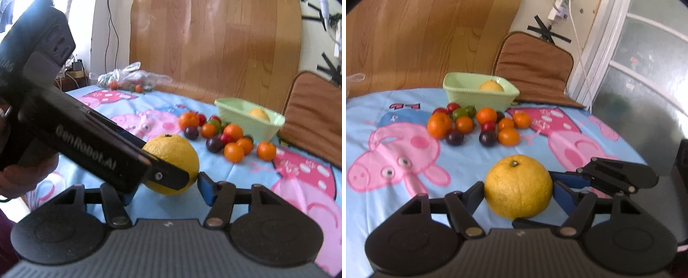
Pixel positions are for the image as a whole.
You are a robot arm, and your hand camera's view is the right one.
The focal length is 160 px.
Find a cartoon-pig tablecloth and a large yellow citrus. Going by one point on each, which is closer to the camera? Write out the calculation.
Cartoon-pig tablecloth: at (399, 149), depth ≈ 18.1 cm
Large yellow citrus: at (518, 186), depth ≈ 12.8 cm
Compare the depths: 12.8 < 18.1
Answer: large yellow citrus
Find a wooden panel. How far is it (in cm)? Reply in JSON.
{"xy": [421, 43], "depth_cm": 32.2}
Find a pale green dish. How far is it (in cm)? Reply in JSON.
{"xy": [466, 94], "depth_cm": 29.1}
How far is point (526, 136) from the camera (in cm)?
30.4
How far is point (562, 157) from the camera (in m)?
0.284
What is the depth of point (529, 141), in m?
0.293
